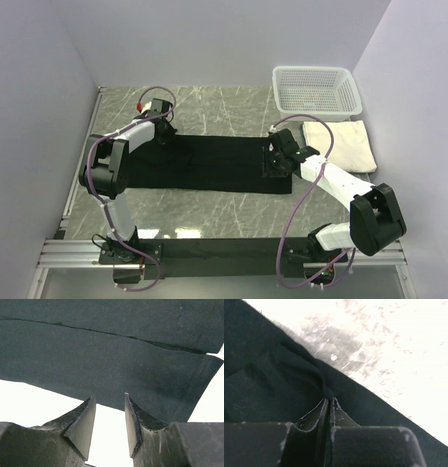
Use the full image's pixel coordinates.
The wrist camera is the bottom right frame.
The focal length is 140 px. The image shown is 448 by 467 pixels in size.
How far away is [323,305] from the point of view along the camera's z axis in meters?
0.137

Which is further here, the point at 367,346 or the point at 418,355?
the point at 418,355

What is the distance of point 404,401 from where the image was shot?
22.1 centimetres

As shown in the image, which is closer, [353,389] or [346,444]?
[346,444]

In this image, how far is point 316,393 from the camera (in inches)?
6.58

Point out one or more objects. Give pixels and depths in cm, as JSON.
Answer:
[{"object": "black t-shirt", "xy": [266, 390], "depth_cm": 14.9}]

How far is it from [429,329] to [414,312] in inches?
1.48

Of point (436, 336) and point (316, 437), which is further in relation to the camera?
point (436, 336)

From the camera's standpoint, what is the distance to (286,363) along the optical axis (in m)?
0.144

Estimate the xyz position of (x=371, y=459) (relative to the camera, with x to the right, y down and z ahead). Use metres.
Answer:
(0.008, 0.016, 0.029)

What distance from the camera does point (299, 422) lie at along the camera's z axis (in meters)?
0.079

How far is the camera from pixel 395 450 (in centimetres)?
3.0

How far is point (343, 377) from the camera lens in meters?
0.172

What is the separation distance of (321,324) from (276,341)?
1.93 inches

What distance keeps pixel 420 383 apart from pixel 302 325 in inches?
7.75

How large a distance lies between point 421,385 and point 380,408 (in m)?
0.080

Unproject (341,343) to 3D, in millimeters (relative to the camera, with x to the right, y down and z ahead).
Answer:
(6, -46, 156)

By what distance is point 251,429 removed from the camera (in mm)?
33
